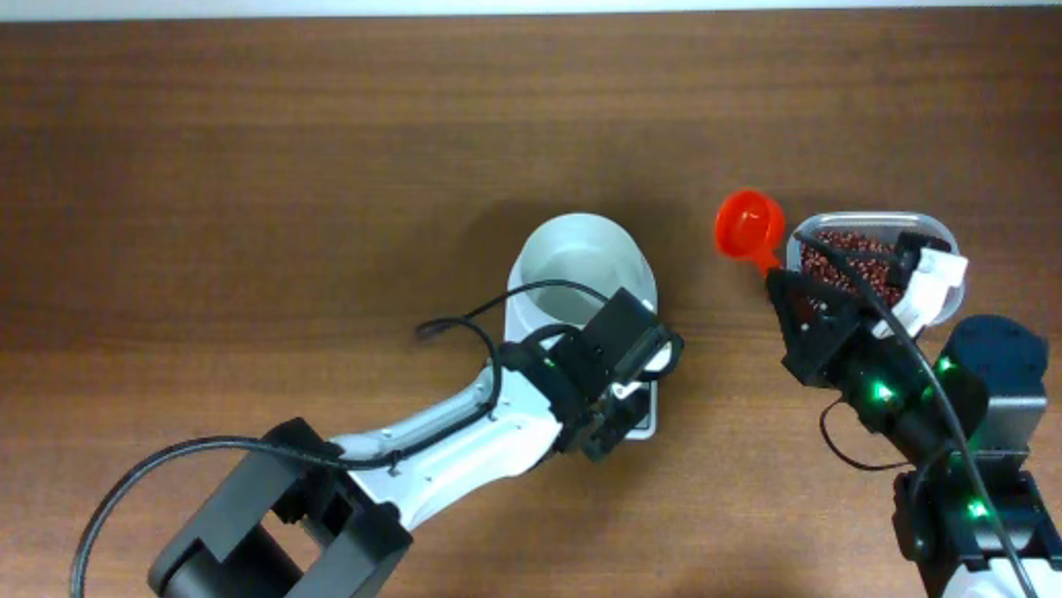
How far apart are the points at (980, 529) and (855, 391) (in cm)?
13.3
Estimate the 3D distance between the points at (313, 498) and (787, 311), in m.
0.408
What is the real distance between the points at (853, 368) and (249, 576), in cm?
43.3
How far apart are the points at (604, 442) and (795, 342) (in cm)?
19.0
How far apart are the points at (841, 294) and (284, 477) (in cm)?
42.9
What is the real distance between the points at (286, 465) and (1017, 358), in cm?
43.3
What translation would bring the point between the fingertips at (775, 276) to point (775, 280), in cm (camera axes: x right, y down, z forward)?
-0.1, 0.3, -0.5
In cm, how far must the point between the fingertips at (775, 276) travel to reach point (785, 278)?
1.3
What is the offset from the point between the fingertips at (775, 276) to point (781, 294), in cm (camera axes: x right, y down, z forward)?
0.1, 1.5, -1.3
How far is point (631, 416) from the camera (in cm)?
80.6
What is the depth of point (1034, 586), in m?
0.537
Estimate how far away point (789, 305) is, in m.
0.738
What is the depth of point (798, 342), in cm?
71.1
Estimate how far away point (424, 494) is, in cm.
50.0
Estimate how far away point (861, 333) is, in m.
0.663
